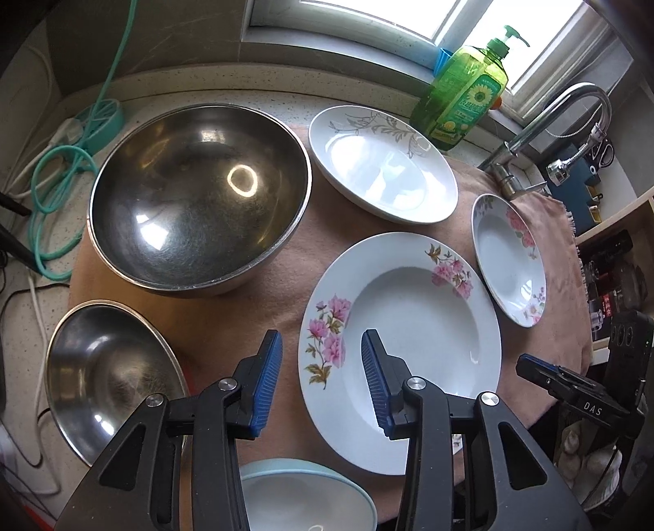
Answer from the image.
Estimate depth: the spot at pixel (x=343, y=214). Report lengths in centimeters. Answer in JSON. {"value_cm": 22.4}
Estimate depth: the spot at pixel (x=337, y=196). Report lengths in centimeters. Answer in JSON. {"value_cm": 23.0}
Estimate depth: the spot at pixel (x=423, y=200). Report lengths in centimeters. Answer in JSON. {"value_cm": 26.0}
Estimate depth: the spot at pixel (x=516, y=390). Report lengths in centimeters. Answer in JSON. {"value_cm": 22.2}
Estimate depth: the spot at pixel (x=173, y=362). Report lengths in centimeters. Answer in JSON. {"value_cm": 10.3}
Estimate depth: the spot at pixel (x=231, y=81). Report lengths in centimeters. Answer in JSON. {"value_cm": 28.8}
